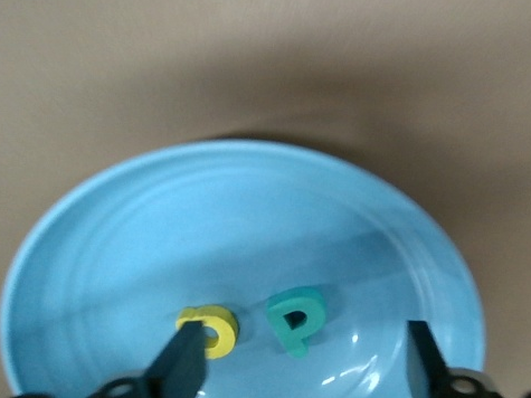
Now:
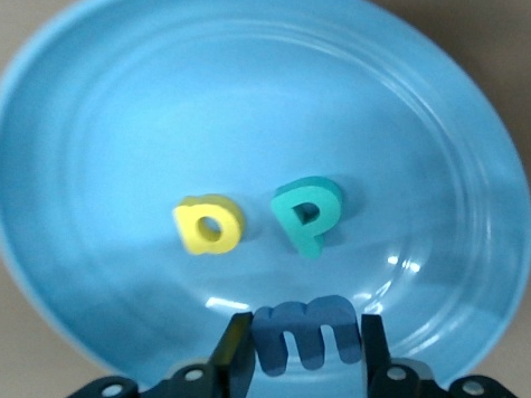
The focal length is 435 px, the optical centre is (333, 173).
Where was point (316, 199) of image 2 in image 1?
[305, 308]
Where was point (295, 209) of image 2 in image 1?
[286, 317]
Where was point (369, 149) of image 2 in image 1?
[347, 263]
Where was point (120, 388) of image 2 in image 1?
on the gripper
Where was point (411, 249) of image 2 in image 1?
[385, 343]
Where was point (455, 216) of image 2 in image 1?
[420, 314]
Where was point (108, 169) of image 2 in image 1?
[114, 289]
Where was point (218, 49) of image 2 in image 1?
[222, 190]
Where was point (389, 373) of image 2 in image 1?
on the gripper
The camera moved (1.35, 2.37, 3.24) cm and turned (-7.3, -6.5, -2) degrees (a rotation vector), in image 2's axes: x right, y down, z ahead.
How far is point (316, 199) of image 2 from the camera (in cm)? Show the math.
Match in image 1: (305, 308)
Lens distortion: small
Corrected for the turn = (305, 308) rotated by (7.3, 6.5, 2) degrees = (351, 249)
Parallax in y = 249 - 199 = 50 px
Pixels from centre = 249 - 173 = 76 px
Depth = (focal length * move down - pixels from centre * move ahead) / parallax = (435 * 2.37 - 76 * 3.24) / 50 = (1030.95 - 246.24) / 50 = 784.71 / 50 = 15.7 cm
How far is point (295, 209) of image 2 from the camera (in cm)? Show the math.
Match in image 1: (286, 317)
Lens distortion: small
Corrected for the turn = (286, 317) rotated by (7.3, 6.5, 2) degrees = (332, 256)
Parallax in y = 256 - 209 = 47 px
Pixels from centre = 256 - 173 = 83 px
Depth = (focal length * move down - pixels from centre * move ahead) / parallax = (435 * 2.37 - 83 * 3.24) / 47 = (1030.95 - 268.92) / 47 = 762.03 / 47 = 16.2 cm
